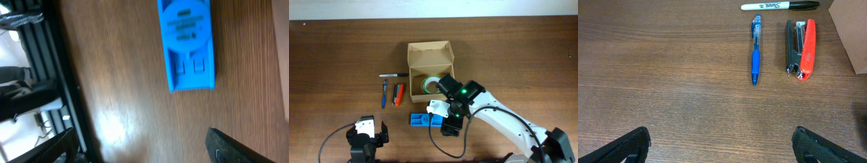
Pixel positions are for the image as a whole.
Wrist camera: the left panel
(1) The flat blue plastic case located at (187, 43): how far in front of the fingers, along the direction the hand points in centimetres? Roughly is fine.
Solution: 9 cm.
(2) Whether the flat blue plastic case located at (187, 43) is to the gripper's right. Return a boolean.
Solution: True
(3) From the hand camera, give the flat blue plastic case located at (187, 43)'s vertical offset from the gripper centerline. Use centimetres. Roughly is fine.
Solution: 4 cm up.
